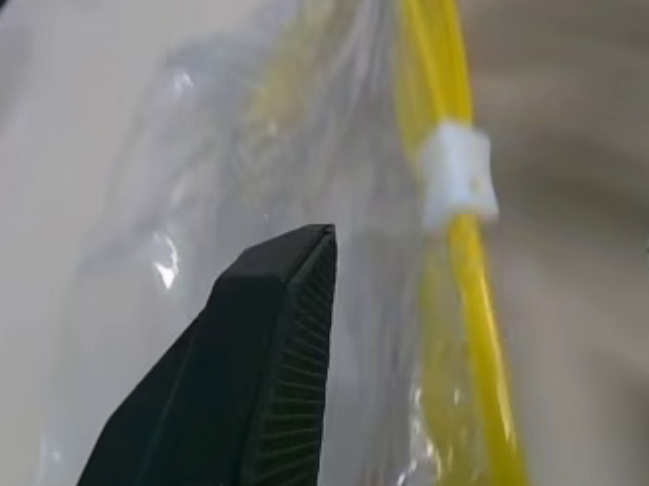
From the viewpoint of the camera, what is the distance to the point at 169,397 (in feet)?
0.23

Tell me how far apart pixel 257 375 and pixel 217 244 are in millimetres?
161

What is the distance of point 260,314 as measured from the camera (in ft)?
0.25

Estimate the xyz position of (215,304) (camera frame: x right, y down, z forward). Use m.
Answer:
(-0.010, 0.006, 0.078)

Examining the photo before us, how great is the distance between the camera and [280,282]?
3.15 inches

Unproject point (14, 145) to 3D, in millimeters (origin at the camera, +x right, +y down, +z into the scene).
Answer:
(-144, -46, 387)

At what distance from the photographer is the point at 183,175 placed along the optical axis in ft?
0.84

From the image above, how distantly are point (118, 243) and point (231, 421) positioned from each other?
0.686 ft

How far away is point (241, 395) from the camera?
6.7cm

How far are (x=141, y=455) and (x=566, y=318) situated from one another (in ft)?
0.31

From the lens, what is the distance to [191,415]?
6.7 cm

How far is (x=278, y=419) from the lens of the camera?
69 mm

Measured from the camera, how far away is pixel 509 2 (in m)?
0.19

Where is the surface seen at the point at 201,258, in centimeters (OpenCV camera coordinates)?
(-3.4, 0.4, 22.9)

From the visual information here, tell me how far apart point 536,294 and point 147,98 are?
0.20 m

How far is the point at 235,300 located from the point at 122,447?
1.7 cm

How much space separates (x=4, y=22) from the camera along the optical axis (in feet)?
1.68

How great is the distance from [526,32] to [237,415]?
14.4 centimetres
